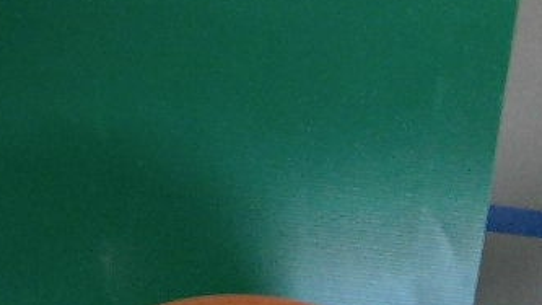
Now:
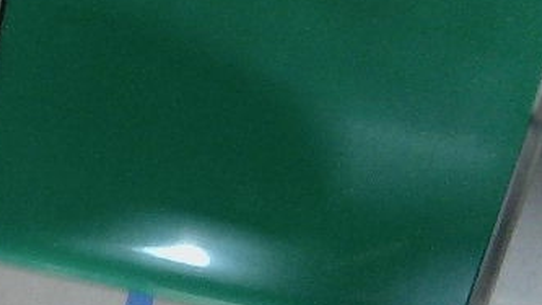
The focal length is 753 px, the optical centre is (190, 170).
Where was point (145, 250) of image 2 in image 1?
out of view
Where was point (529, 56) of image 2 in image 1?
out of view
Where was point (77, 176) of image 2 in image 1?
out of view
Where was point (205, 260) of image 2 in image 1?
out of view
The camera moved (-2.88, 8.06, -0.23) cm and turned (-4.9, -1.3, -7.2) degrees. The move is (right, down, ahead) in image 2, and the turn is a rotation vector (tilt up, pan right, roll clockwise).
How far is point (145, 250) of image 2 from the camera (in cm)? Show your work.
Match in image 1: out of view, so can't triangulate
Estimated depth ~ 21.3 cm
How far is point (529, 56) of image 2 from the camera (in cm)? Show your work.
Match in image 1: out of view, so can't triangulate
Estimated depth ~ 20.9 cm
